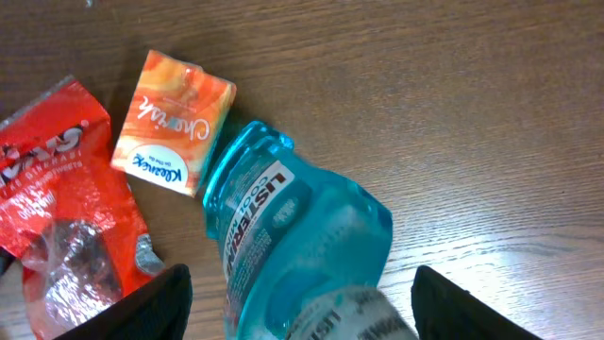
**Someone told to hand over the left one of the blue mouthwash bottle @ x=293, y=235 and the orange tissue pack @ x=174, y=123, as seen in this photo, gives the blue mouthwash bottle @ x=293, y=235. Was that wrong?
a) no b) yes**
b)

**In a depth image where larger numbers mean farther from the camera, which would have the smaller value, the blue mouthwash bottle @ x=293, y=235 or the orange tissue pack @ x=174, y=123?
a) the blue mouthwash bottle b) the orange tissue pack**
a)

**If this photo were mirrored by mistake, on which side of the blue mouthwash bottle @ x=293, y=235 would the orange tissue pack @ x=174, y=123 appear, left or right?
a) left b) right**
b)

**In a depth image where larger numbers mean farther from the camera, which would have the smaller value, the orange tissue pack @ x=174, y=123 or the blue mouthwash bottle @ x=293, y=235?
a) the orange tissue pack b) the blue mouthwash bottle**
b)

